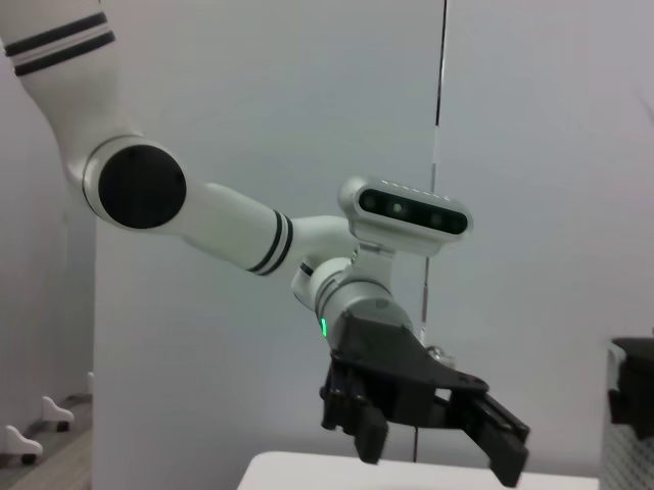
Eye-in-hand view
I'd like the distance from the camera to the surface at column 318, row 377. 760 mm
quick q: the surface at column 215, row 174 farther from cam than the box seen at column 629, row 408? Yes
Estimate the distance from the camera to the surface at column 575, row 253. 719 mm
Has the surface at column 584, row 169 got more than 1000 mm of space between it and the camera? No
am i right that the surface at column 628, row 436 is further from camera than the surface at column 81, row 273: No
